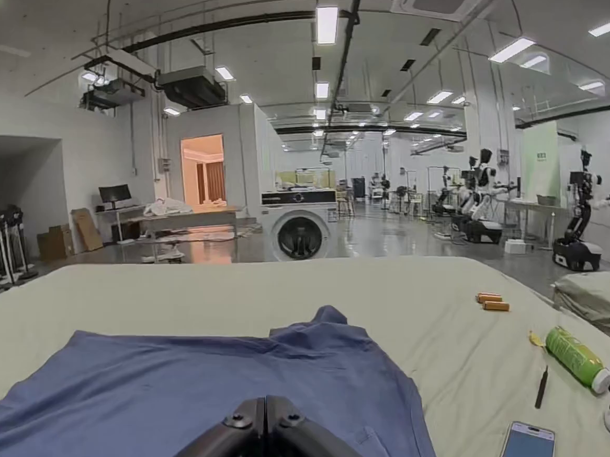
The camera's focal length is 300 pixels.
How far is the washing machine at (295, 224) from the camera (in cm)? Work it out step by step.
Physical span ≈ 59.8 cm
Edges: (262, 228), (337, 220)
Span in pixels = sqrt((337 - 262)^2 + (228 - 220)^2) = 75 px
Distance from the camera = focal length * physical span / span in pixels = 300 * 59.8 / 75 = 239.2 cm
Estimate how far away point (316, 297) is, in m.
0.813
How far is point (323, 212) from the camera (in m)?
2.249
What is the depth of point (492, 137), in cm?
522.5
